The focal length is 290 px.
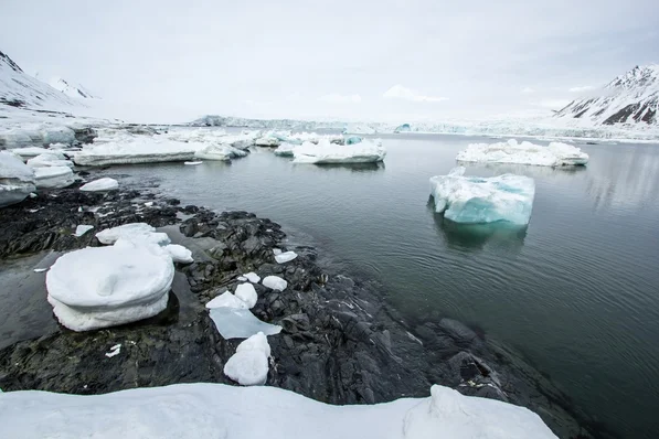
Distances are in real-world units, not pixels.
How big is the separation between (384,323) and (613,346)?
4.47 meters

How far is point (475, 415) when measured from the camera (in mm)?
2503

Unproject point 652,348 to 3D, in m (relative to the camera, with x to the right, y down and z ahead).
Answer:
(6.32, 2.52, 5.59)

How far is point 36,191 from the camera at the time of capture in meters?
13.5

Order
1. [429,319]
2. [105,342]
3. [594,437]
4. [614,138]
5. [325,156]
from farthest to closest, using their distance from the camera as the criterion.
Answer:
[614,138] > [325,156] > [429,319] > [105,342] > [594,437]

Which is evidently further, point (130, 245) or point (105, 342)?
point (130, 245)

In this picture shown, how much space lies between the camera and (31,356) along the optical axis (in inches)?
180

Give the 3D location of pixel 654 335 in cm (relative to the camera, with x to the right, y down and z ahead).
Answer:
(670, 240, 590)

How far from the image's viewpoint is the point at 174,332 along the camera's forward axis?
16.9ft

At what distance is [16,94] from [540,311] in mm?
94794

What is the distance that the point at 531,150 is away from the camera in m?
29.2

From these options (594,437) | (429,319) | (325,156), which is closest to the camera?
(594,437)

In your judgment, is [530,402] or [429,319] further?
[429,319]

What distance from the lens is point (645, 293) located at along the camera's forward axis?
23.6 ft

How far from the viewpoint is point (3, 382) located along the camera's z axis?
13.6 ft

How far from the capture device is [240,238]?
9.04 meters

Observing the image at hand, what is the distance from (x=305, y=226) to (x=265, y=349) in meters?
6.92

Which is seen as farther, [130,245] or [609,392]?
[130,245]

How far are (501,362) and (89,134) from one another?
167 feet

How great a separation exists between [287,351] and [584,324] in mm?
6341

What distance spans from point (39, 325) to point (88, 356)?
1668 millimetres

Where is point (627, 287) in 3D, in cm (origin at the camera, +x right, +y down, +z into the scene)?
(780, 178, 748)

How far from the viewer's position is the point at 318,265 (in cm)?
811
